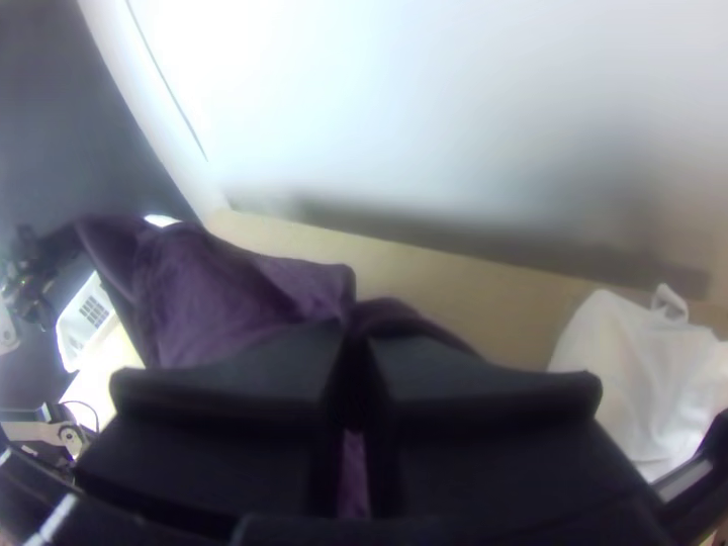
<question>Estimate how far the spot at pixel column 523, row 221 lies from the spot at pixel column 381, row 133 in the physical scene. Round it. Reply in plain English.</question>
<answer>That's roughly 35 centimeters.</answer>
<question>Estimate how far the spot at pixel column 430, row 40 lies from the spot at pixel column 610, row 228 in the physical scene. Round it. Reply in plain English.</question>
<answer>That's roughly 49 centimeters.</answer>
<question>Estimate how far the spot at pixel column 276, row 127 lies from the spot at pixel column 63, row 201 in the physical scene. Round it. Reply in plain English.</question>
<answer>That's roughly 121 centimeters.</answer>
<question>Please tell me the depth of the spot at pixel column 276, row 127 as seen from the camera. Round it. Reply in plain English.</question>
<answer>The depth is 86 centimeters.</answer>
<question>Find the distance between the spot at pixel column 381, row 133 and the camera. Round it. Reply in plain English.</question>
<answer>69 centimeters from the camera.</answer>
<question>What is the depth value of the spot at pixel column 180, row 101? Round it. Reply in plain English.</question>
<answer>Roughly 101 centimeters from the viewpoint.</answer>
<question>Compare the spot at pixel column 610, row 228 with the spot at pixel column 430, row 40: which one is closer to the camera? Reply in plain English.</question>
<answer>The spot at pixel column 430, row 40 is nearer the lens.</answer>
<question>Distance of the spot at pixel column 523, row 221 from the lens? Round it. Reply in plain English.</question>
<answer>67 centimeters, roughly.</answer>
